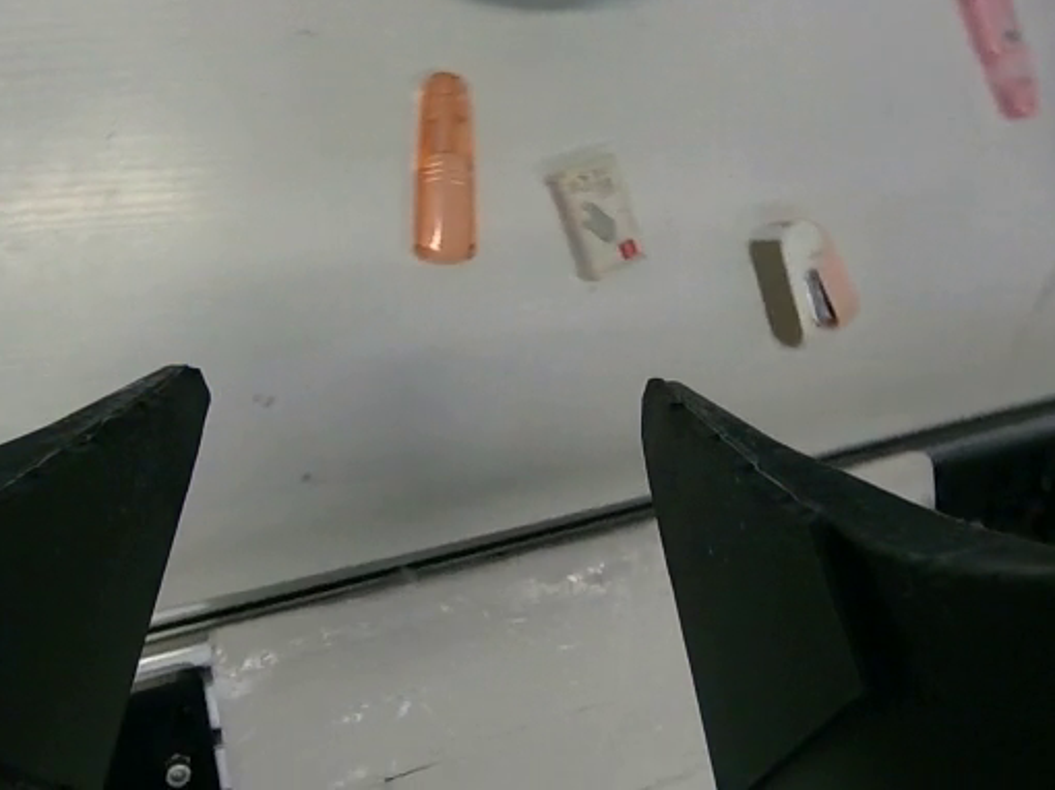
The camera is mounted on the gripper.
The orange marker has a width of 26 millimeters.
A ruler laid along the orange marker would read about 87 millimeters.
